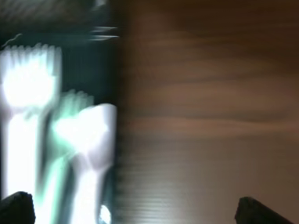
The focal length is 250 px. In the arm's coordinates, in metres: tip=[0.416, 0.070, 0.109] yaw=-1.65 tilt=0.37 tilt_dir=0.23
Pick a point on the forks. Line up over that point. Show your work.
Forks: pixel (54, 138)
Going straight down, the gripper lands at: (150, 152)
Offset right in the image ≈ -0.082 m
Offset up in the image ≈ 0.011 m
Image right, in the arm's axes = (cos(yaw), sin(yaw)) = (cos(-1.65), sin(-1.65)) = (-0.079, -0.997)
Image up, in the arm's axes = (-sin(yaw), cos(yaw)) = (0.997, -0.079)
Move = offset right × image right + offset up × image up = -0.082 × (-0.079, -0.997) + 0.011 × (0.997, -0.079) = (0.017, 0.081) m
Goal = tip + move = (0.416, 0.070) + (0.017, 0.081) = (0.433, 0.151) m
Distance to move = √(0.017² + 0.081²) = 0.083 m
Already lined up (within 0.02 m)? 0.083 ≥ 0.02, so no
